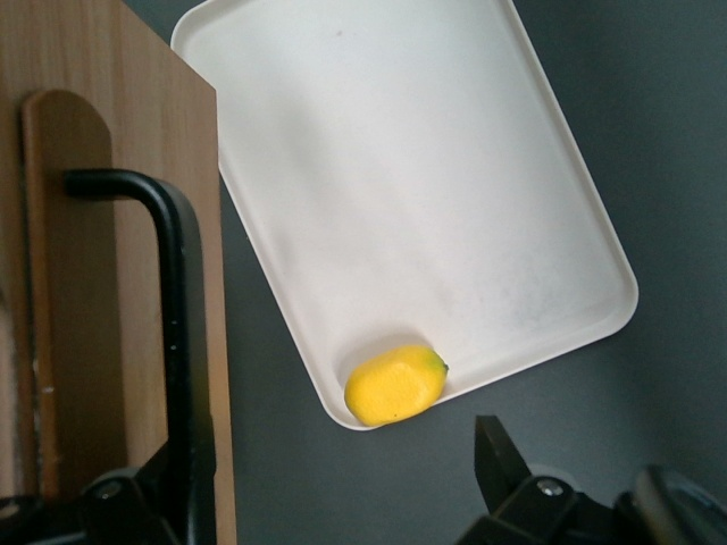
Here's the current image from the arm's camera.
<question>Any idea how wide the yellow lemon @ x=395, y=385 is? Give it in centimeters.</question>
<answer>5.2cm</answer>
<question>How far is the yellow lemon @ x=395, y=385 to the black handle @ x=170, y=328? Give it in centimeters.</question>
<answer>23.9cm</answer>
<question>Depth check: which is nearer the camera, the yellow lemon @ x=395, y=385 or the black handle @ x=170, y=328?</question>
<answer>the black handle</answer>
